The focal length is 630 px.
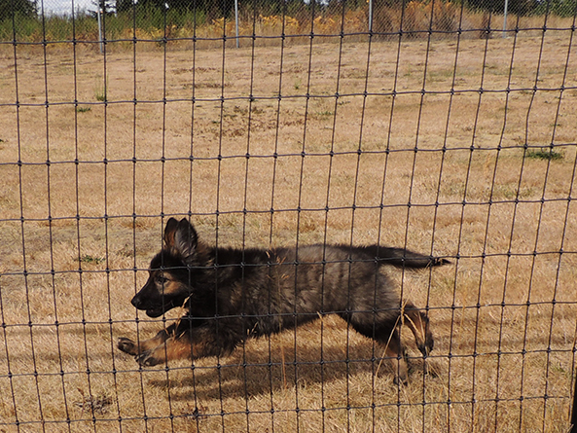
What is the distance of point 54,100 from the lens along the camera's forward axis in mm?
17083

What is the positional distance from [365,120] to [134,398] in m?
11.7

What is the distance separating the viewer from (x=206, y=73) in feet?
65.9

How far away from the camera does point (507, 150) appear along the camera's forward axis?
11.5 m

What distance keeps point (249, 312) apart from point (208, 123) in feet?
35.8

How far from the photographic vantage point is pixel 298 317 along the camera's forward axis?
14.4 ft

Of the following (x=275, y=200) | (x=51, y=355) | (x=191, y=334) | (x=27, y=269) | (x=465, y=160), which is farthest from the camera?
(x=465, y=160)

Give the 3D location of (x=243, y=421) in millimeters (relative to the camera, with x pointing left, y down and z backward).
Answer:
(276, 1265, -3905)

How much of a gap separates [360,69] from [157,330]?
1654 cm

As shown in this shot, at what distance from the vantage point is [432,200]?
28.6 feet

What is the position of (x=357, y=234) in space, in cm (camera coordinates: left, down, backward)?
(-79, 21, -727)

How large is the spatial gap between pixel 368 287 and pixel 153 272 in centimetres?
151

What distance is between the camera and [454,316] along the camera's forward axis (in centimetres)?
515

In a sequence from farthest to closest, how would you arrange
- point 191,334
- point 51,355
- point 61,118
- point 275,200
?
point 61,118 → point 275,200 → point 51,355 → point 191,334

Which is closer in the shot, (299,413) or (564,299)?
(299,413)

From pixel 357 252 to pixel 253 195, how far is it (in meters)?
4.51

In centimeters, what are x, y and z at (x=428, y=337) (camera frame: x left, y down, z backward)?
(-99, 85, -447)

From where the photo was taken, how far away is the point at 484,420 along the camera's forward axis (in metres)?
3.58

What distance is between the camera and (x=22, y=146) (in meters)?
11.9

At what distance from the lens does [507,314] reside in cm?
513

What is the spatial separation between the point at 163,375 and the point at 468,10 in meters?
17.5

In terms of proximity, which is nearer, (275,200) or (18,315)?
(18,315)

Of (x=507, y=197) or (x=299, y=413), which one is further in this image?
(x=507, y=197)
